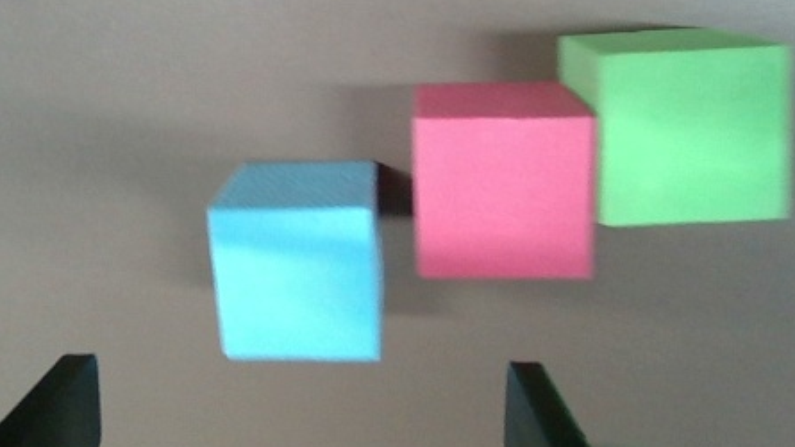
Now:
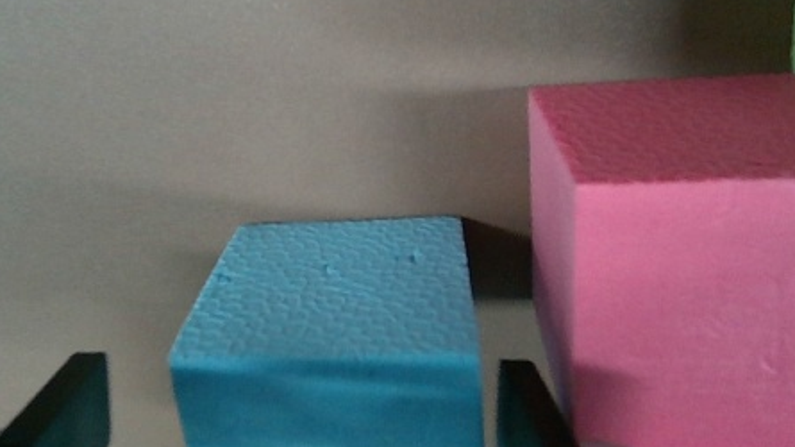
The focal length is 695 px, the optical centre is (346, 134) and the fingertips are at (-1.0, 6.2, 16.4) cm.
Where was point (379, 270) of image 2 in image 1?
[324, 182]
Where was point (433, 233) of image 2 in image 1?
[357, 166]
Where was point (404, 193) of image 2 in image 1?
[343, 147]
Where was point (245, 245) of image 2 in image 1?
[247, 172]
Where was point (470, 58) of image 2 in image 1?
[383, 67]
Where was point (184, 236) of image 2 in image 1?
[210, 168]
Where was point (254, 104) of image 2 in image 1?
[257, 89]
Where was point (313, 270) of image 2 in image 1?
[287, 181]
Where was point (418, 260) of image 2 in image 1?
[347, 178]
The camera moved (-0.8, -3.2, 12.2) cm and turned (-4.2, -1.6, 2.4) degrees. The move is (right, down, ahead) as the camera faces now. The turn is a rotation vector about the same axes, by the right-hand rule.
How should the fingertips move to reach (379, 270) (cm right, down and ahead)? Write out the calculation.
In image 1: (324, 182)
Lens distortion: small
Without the rotation = (324, 182) rotated by (4.2, 1.6, -2.4) degrees = (344, 131)
Disparity in y = 131 - 270 = -139 px
Pixels from centre = 131 - 134 = -3 px
Depth = (focal length * move down - pixels from centre * move ahead) / disparity = (695 * (-3.2) - (-3) * 12.2) / (-139) = (-2224 - (-36.6)) / (-139) = -2187.4 / (-139) = 15.7 cm
Right of the camera = (x - centre x) * depth / focal length = (379 - 346) * 15.7 / 695 = 0.7 cm
Down from the camera = (y - centre y) * depth / focal length = (270 - 134) * 15.7 / 695 = 3.1 cm
From the fingertips = (right, down, depth) - fingertips = (0.7, 3.1, 15.7) - (-1.0, 6.2, 16.4) = (1.7, -3.1, -0.7) cm
Would the fingertips close on that exact spot? no
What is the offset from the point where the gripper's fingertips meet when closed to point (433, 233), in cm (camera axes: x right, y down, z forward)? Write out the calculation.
In image 1: (357, 166)
Lens distortion: small
Without the rotation = (357, 166) rotated by (4.2, 1.6, -2.4) degrees = (377, 114)
Disparity in y = 114 - 233 = -119 px
Pixels from centre = 114 - 134 = -20 px
Depth = (focal length * move down - pixels from centre * move ahead) / disparity = (695 * (-3.2) - (-20) * 12.2) / (-119) = (-2224 - (-244)) / (-119) = -1980 / (-119) = 16.6 cm
Right of the camera = (x - centre x) * depth / focal length = (433 - 346) * 16.6 / 695 = 2.1 cm
Down from the camera = (y - centre y) * depth / focal length = (233 - 134) * 16.6 / 695 = 2.4 cm
From the fingertips = (right, down, depth) - fingertips = (2.1, 2.4, 16.6) - (-1.0, 6.2, 16.4) = (3.1, -3.8, 0.2) cm
Would the fingertips close on that exact spot? no
